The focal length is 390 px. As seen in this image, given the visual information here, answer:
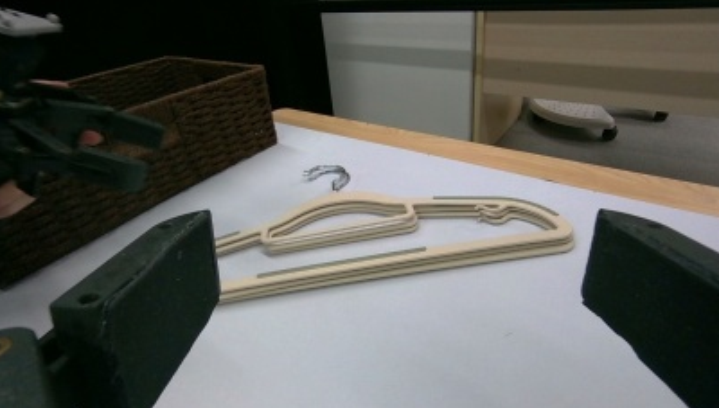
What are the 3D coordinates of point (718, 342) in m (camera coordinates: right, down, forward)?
(0.060, 0.023, 0.065)

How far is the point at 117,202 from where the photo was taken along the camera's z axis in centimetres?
44.8

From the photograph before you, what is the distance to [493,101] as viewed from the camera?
5.448 feet

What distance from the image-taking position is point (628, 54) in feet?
3.87

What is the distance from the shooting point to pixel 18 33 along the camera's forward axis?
260mm

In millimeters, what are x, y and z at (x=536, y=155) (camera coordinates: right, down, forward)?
(242, -66, 528)

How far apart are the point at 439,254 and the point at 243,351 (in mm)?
177

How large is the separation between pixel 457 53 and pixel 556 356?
141.7 cm

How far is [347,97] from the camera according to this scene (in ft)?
6.28

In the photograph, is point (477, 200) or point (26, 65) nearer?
point (26, 65)

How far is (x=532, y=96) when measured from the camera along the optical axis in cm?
142.3

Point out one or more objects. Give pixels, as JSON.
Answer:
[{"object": "hanger", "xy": [389, 257]}]

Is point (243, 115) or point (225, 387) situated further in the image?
point (243, 115)

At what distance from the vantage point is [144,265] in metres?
0.07

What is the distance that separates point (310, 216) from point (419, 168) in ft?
0.52

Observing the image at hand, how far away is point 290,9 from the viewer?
149.0cm

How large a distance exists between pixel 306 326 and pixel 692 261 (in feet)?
0.89

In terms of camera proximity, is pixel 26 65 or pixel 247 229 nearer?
pixel 26 65
